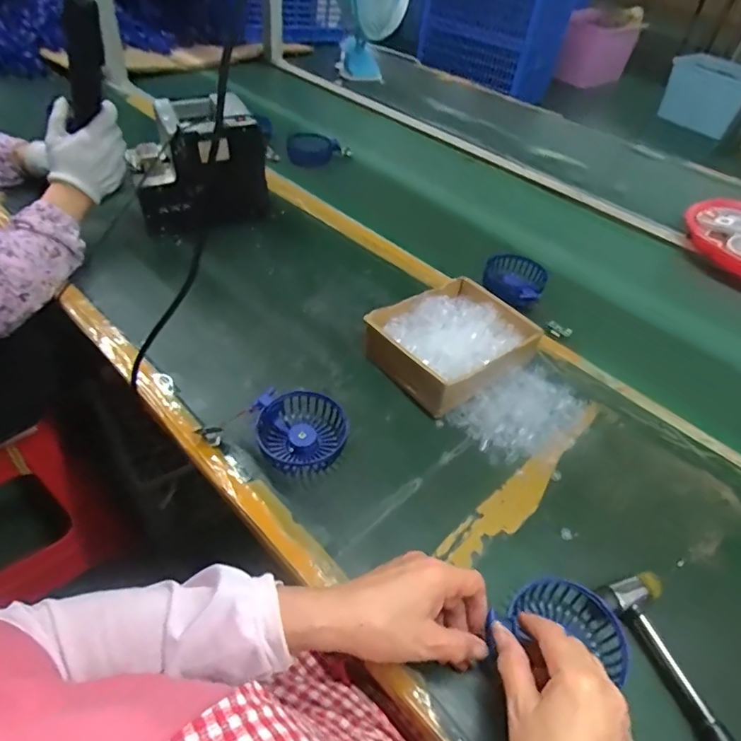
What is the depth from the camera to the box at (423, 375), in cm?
63.5
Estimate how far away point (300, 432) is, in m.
0.522
